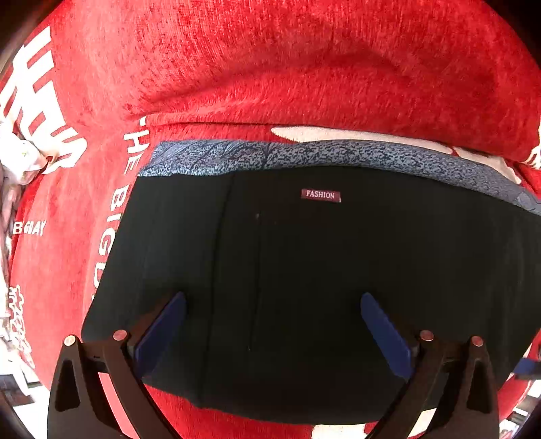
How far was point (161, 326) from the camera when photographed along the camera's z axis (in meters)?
0.078

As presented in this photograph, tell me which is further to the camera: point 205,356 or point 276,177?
point 276,177

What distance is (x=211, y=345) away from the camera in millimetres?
105

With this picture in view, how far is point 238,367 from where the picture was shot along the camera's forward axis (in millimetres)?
99

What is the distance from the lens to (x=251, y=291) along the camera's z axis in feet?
0.382

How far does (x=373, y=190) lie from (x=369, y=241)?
4.0cm

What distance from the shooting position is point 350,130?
15.6 centimetres

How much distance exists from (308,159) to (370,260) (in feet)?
0.275

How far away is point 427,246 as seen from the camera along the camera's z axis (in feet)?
0.382

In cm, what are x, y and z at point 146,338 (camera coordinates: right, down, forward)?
(-5.0, 4.3, 6.4)

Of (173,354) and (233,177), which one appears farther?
(233,177)

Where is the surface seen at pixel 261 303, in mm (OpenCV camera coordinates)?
(-5, 42, 114)

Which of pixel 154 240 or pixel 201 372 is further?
pixel 154 240

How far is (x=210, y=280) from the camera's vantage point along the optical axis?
0.395 ft

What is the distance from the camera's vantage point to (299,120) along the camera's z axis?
0.510 ft

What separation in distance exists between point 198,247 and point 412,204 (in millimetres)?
156

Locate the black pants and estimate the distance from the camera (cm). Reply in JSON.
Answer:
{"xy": [304, 287], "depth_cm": 11.5}

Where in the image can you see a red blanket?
(271,68)

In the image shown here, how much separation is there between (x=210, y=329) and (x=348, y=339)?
0.080 m
